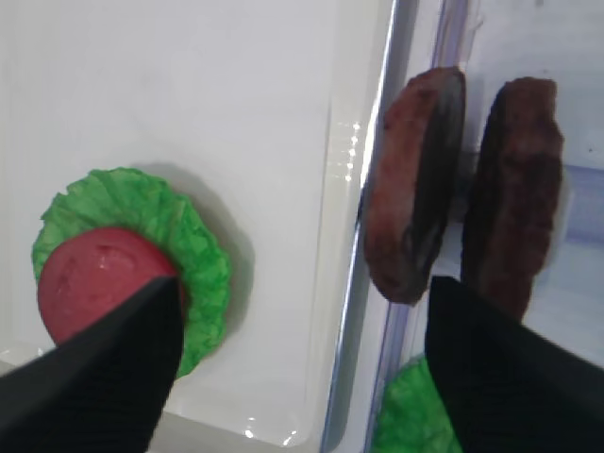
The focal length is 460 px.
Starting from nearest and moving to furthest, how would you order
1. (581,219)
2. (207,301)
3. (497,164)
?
1. (497,164)
2. (581,219)
3. (207,301)

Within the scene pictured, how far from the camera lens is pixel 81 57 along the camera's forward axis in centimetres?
26.2

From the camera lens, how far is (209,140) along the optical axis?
24.9 centimetres

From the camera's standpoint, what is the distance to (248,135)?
24.3 cm

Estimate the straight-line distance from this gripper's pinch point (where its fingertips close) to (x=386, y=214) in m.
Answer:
0.039

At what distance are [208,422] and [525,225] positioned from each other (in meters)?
0.230

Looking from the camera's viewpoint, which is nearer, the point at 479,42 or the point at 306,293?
the point at 479,42

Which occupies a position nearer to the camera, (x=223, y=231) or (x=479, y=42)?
(x=479, y=42)

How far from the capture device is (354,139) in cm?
22.8

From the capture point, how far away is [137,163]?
263mm

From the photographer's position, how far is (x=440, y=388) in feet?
0.371

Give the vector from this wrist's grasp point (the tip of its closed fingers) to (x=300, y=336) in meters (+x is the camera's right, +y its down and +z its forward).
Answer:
(-0.002, 0.044, 0.132)

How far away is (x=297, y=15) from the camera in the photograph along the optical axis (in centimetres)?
22.6

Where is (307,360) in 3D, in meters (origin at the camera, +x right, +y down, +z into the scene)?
(0.001, 0.083, 0.256)

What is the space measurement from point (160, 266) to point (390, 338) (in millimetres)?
125

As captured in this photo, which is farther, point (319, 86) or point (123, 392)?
point (319, 86)

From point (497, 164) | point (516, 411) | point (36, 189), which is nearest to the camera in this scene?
point (516, 411)

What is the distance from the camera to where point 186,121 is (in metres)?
0.251

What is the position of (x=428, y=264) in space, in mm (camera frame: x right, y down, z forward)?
(49, 21, 184)

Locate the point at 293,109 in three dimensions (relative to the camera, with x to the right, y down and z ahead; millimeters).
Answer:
(-6, -52, 234)

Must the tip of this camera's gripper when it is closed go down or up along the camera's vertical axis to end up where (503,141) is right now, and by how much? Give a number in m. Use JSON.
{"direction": "up", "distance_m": 0.046}

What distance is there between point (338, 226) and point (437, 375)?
0.129 metres

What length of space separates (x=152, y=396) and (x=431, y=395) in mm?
163

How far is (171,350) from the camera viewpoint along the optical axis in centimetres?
11.3

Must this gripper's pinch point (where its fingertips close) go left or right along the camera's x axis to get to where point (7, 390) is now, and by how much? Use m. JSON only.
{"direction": "left", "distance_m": 0.044}

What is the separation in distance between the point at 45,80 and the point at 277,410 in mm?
234

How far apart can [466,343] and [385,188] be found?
0.182ft
